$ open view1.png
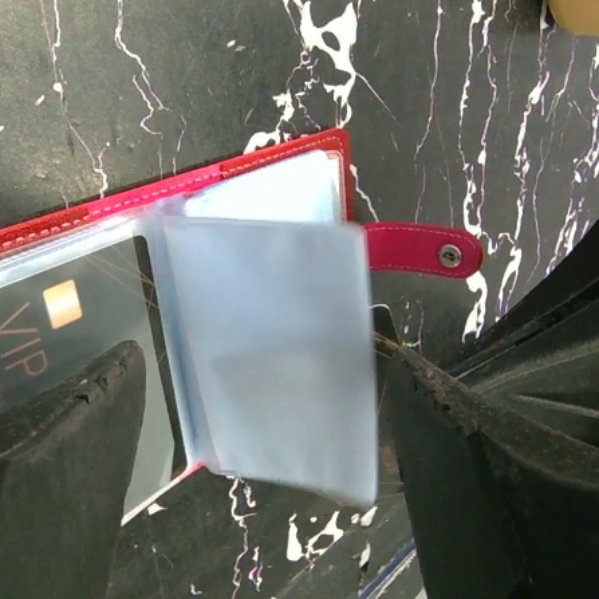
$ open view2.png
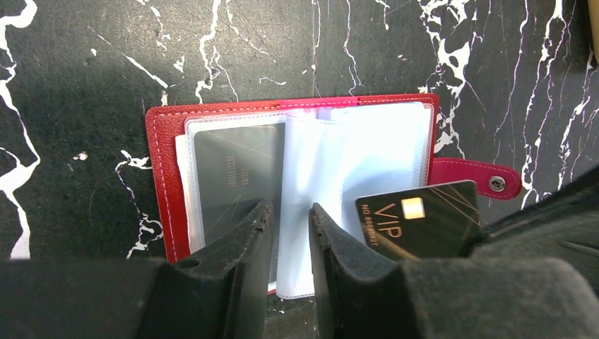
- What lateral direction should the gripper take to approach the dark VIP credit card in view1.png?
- left
